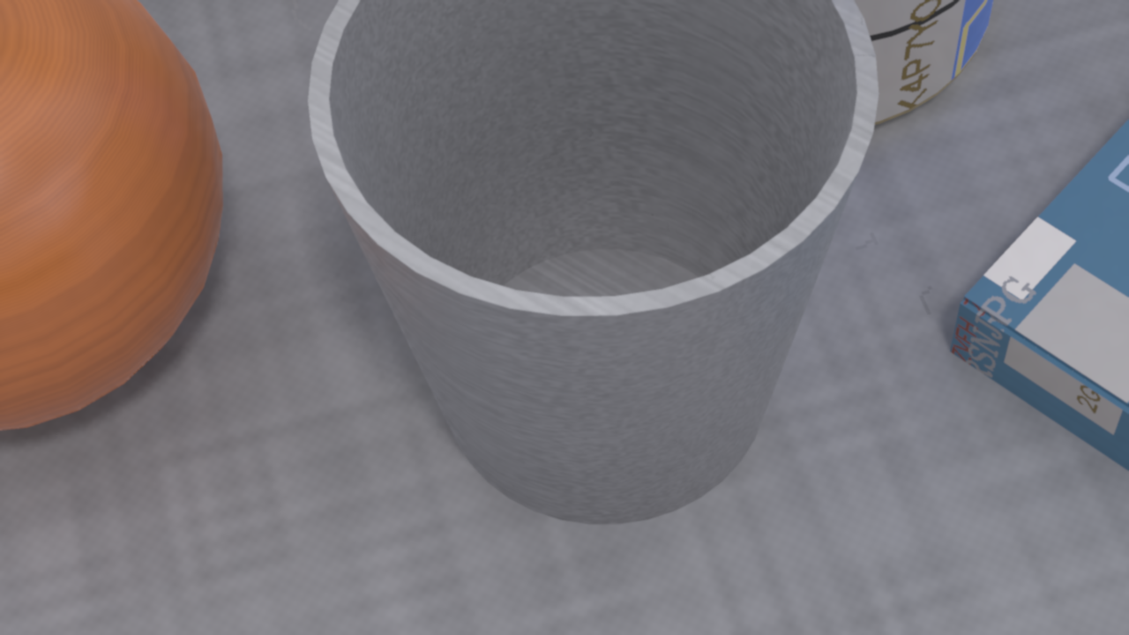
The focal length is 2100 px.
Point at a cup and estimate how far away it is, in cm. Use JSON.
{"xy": [596, 206], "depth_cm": 36.9}
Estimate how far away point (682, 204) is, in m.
0.363
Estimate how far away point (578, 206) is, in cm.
36.9
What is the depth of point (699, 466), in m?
0.338
